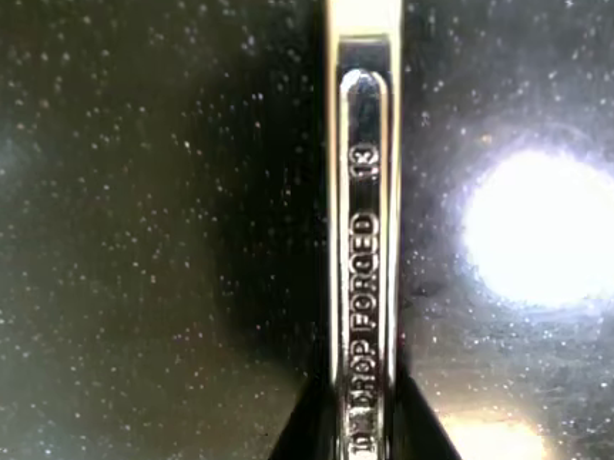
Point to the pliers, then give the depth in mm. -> no pliers visible
